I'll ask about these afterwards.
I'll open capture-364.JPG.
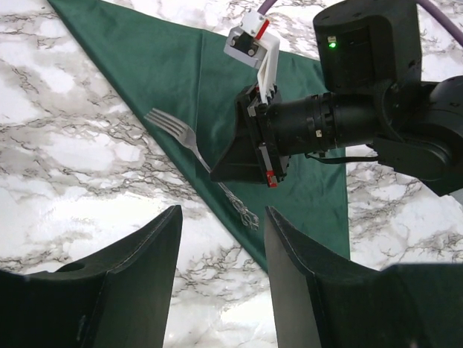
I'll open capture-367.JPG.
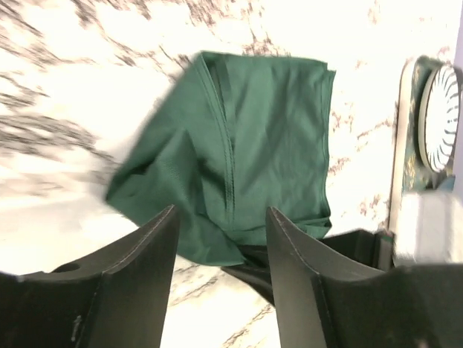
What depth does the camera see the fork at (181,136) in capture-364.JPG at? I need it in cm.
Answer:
About 38.5 cm.
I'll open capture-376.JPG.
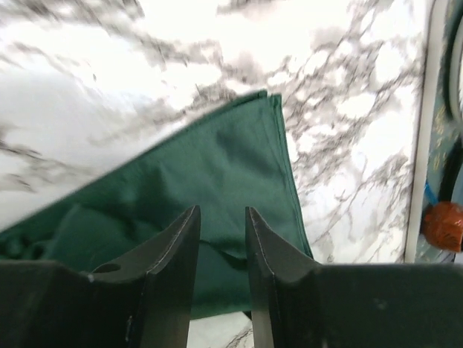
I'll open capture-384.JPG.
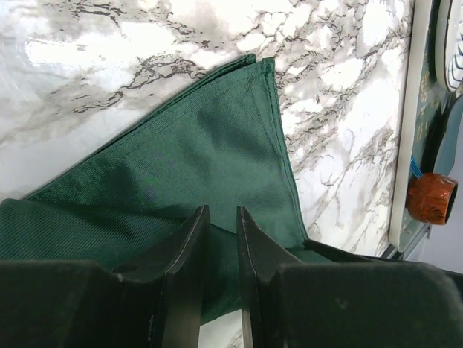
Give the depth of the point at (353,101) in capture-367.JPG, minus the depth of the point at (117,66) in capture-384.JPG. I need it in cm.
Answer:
25.5 cm.
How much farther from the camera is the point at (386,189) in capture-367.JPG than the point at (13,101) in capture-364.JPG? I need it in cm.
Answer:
13.1 cm.
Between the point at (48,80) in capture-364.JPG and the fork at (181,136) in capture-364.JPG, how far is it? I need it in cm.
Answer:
About 18.0 cm.
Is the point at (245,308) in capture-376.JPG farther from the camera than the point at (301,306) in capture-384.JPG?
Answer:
Yep.
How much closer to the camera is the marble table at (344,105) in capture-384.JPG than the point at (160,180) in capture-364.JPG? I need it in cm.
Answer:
11.1 cm.
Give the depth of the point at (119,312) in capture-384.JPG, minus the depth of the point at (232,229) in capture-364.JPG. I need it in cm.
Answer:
-34.3 cm.
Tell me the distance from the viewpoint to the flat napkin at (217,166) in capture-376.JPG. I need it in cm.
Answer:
About 20.2 cm.
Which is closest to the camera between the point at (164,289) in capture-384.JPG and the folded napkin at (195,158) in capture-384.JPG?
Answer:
The point at (164,289) in capture-384.JPG.
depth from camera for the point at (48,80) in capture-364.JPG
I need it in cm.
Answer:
About 36.5 cm.
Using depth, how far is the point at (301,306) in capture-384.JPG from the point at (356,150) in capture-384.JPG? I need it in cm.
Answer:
About 30.7 cm.
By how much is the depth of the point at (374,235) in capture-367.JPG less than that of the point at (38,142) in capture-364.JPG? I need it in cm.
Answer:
16.8 cm.
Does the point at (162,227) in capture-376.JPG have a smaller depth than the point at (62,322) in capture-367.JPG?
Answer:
Nope.
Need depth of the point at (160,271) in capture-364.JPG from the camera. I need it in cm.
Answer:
About 10.6 cm.
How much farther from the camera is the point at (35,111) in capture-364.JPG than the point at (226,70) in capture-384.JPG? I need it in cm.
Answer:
19.4 cm.
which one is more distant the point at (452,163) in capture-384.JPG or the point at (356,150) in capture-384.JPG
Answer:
The point at (452,163) in capture-384.JPG.
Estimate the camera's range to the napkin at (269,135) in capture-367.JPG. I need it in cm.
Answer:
About 28.2 cm.
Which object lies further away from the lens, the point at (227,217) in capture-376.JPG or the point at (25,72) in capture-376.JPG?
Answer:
The point at (227,217) in capture-376.JPG.
